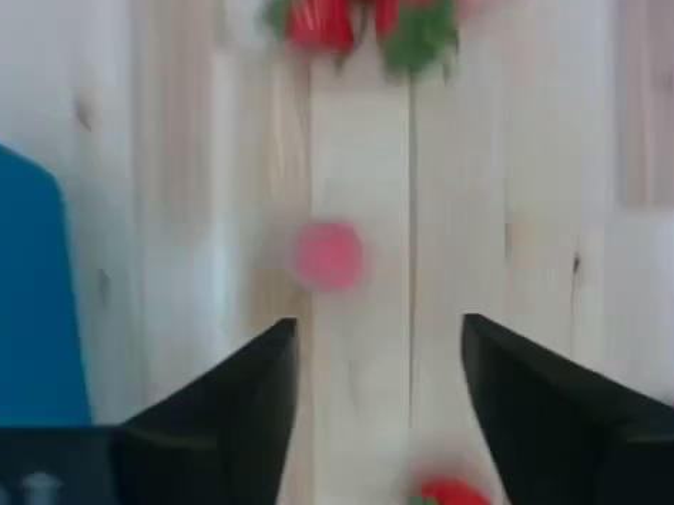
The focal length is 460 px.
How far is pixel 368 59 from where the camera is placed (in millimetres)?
207

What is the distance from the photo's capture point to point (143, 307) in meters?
0.207

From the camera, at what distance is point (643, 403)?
0.064 m

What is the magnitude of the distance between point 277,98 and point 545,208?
0.430 feet

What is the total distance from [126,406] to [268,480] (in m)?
0.157

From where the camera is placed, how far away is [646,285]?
0.212 metres

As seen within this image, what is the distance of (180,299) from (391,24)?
0.147 meters

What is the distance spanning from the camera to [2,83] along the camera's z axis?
20.4 cm

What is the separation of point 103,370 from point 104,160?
95mm

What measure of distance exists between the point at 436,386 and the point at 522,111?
0.430 feet

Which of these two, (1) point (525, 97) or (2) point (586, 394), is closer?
(2) point (586, 394)

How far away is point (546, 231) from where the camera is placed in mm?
210

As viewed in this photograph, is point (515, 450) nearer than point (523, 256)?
Yes

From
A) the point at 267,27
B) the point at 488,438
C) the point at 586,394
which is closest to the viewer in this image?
the point at 586,394

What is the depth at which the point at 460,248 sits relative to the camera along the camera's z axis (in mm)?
210

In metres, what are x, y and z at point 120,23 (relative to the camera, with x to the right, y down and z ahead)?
(-0.096, -0.102, 0.204)

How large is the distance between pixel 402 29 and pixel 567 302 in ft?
0.460

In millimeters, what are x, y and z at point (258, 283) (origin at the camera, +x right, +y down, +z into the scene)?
(-35, 14, 208)

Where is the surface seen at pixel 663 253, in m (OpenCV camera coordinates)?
(0.151, 0.001, 0.212)

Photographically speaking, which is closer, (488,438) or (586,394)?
(586,394)

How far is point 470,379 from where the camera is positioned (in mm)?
98

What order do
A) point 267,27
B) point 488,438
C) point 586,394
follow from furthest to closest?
point 267,27, point 488,438, point 586,394

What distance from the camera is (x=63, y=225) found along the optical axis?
0.202m
